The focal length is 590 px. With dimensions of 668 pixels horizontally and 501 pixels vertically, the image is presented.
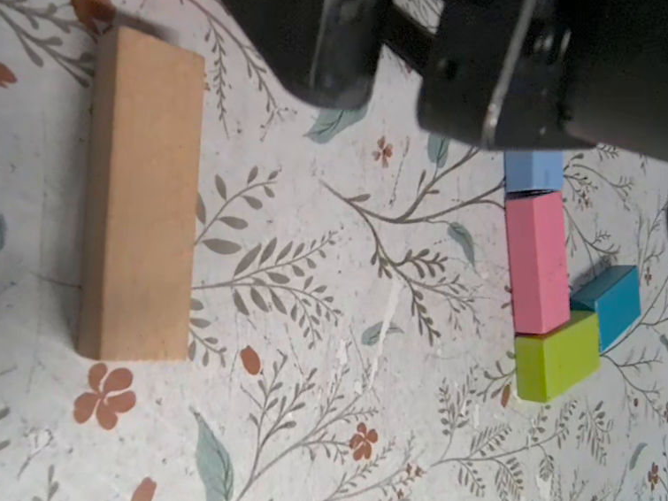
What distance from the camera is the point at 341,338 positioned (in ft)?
0.690

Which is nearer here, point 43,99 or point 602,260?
point 43,99

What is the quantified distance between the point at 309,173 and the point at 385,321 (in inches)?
2.47

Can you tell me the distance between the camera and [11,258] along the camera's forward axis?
132mm

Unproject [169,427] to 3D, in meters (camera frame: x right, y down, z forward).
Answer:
(-0.047, 0.047, 0.160)

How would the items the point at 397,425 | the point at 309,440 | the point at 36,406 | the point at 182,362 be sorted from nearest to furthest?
the point at 36,406, the point at 182,362, the point at 309,440, the point at 397,425

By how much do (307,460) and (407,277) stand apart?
79 millimetres

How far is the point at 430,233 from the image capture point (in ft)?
0.816

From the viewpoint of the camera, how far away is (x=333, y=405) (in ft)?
0.678

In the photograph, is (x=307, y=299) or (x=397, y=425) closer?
(x=307, y=299)

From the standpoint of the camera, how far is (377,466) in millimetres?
224

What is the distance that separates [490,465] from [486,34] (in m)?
0.233

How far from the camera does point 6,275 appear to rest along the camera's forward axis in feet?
0.431

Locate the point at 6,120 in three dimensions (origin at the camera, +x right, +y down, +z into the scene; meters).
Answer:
(-0.076, -0.028, 0.133)

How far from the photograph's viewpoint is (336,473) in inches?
8.15

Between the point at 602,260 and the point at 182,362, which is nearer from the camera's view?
the point at 182,362

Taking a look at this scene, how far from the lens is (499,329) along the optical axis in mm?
288

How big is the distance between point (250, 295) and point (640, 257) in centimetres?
32.0

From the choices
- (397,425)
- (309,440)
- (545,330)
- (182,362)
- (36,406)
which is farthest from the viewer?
(545,330)

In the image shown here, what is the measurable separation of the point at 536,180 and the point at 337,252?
0.120 metres

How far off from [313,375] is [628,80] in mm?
133

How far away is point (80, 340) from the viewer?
0.462 ft

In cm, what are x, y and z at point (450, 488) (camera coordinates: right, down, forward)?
(5.0, 9.7, 25.8)
